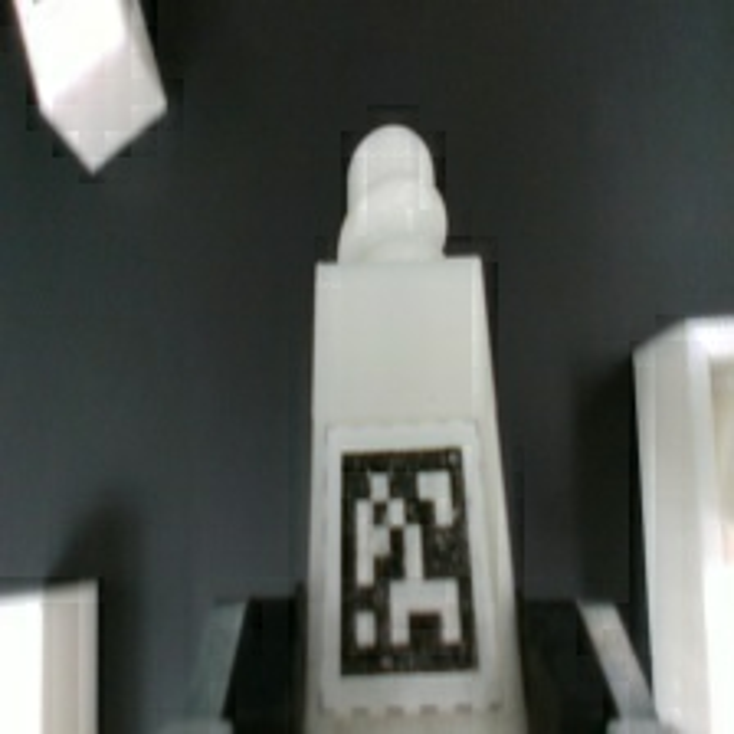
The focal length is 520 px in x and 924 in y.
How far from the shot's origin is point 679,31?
0.636ft

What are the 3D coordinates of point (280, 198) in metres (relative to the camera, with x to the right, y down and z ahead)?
(-0.034, -0.034, 0.191)

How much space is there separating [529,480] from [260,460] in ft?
0.310

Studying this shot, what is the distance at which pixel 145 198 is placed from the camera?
0.191m

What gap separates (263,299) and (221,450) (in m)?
0.034

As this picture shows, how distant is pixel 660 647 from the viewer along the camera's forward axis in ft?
0.565

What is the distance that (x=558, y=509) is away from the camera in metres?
0.180

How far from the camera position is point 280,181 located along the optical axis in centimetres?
19.1

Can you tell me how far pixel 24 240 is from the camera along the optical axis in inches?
7.48

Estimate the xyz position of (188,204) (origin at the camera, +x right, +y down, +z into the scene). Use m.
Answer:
(-0.068, -0.032, 0.191)

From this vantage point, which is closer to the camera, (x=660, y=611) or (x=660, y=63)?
(x=660, y=611)

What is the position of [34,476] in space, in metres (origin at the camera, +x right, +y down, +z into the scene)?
(-0.119, 0.023, 0.183)

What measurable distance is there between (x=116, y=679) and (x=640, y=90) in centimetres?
22.1

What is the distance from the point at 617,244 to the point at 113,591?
19.1 cm

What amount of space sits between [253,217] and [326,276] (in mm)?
102

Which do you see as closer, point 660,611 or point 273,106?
point 660,611

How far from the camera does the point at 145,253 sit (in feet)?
0.621

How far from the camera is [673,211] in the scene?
188mm

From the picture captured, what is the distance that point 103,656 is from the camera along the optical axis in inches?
6.99

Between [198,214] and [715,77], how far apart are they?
194 millimetres
